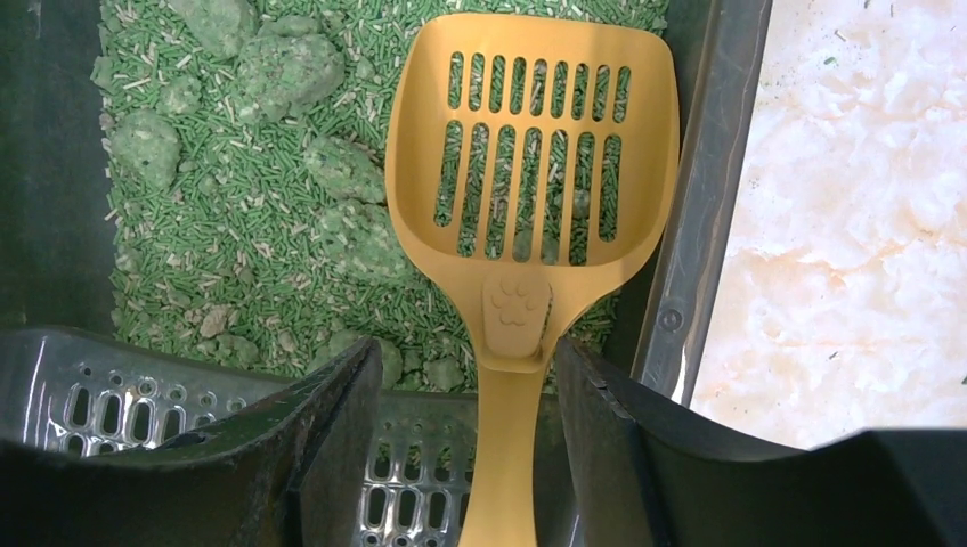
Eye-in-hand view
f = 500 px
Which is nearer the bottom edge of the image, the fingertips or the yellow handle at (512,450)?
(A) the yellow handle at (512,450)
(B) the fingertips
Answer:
(A)
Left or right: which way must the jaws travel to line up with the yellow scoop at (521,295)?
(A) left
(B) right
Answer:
(B)
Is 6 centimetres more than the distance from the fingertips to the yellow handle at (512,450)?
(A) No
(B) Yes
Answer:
(B)
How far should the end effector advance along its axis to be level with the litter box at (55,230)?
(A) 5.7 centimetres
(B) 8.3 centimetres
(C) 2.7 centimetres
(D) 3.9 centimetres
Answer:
(A)
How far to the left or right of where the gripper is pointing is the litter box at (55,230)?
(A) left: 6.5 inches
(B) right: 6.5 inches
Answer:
(A)
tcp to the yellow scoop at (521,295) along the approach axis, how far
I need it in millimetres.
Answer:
12 millimetres
